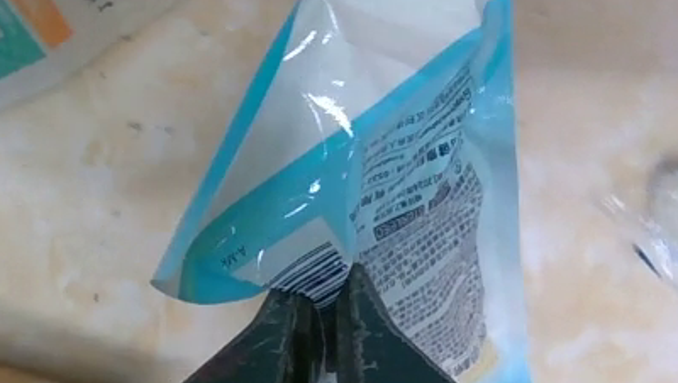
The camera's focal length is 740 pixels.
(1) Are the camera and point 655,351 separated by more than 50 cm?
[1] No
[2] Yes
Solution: [1] No
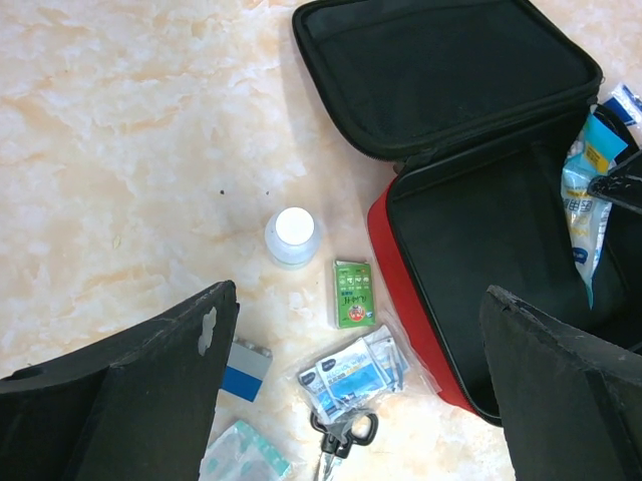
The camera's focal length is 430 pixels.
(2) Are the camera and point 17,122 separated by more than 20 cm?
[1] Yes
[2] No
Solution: [1] Yes
